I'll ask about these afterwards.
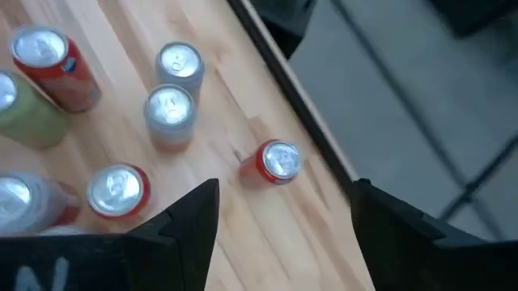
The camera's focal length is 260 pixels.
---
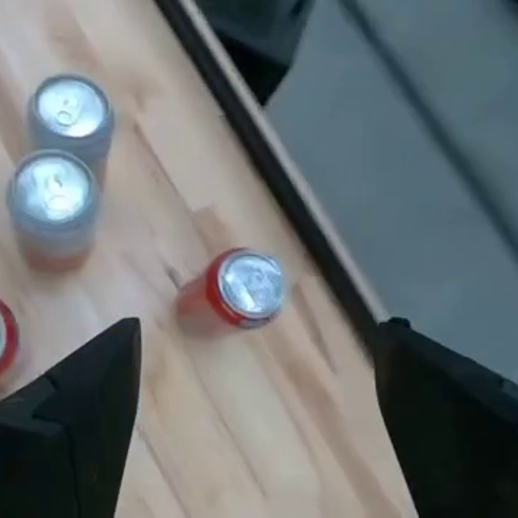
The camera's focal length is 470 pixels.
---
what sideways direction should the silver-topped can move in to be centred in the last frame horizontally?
right
